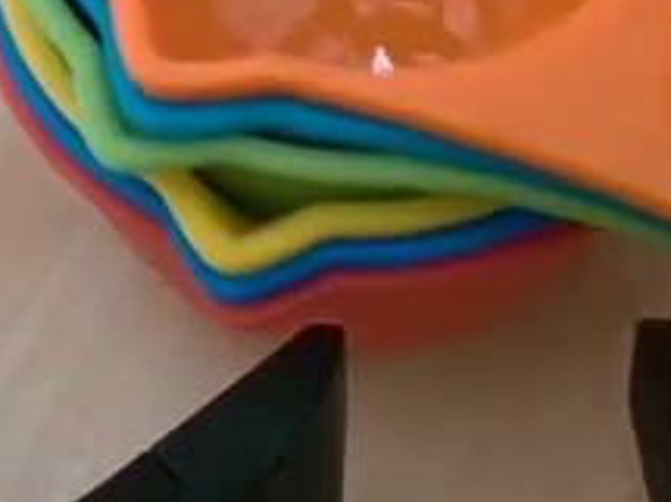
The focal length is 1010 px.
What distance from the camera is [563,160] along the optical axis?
8.6cm

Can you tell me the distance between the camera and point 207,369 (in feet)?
0.496

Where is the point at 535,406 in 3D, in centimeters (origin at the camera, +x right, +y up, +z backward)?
(3.0, -2.3, -15.0)

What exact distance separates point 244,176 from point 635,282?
0.078 meters

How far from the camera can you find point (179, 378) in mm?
151

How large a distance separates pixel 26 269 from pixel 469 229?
0.077 m

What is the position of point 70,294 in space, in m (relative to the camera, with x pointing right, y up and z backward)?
(-0.039, -0.006, -0.155)

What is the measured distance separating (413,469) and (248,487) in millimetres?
80

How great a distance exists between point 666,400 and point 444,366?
0.060 metres

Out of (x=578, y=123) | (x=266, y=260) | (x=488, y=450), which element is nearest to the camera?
(x=578, y=123)

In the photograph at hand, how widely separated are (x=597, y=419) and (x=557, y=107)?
0.075 m

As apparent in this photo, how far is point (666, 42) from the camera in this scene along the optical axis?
0.090 metres

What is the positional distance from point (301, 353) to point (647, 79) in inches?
1.60

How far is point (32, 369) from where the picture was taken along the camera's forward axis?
151 mm

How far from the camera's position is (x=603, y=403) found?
150mm

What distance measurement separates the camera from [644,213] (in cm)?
8.8

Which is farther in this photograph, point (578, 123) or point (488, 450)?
point (488, 450)

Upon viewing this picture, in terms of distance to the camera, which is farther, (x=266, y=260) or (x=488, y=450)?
(x=488, y=450)

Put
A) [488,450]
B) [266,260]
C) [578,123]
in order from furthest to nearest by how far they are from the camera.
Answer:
[488,450]
[266,260]
[578,123]

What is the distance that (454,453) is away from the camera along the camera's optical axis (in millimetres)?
148

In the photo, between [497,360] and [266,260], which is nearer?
[266,260]

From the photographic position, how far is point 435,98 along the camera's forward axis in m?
0.087

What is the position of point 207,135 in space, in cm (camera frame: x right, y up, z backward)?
(-1.2, 1.1, -9.6)
